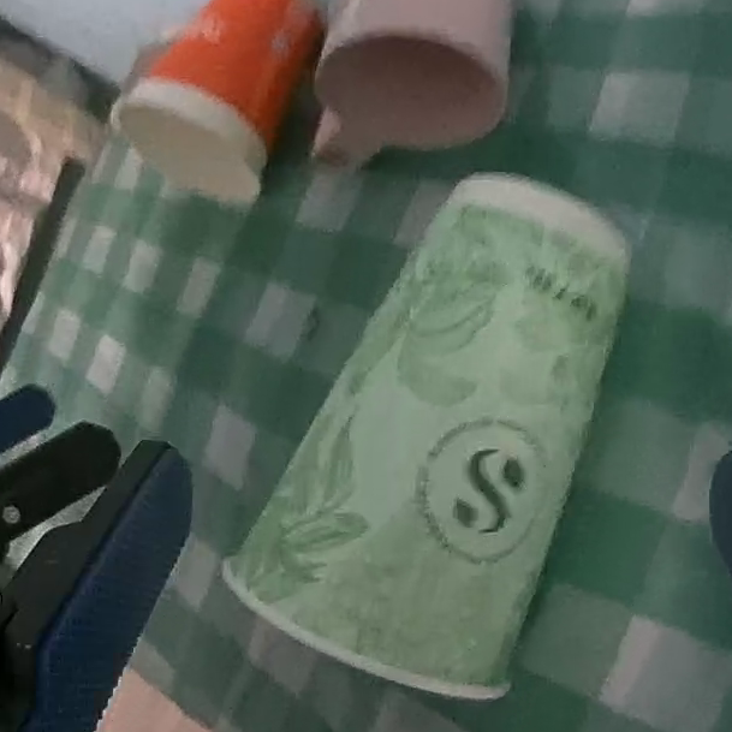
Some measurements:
Between the orange cup at (208, 100) and the green cup at (402, 540), the more distant from the lens is the orange cup.
The width of the green cup at (402, 540) is 7 cm.
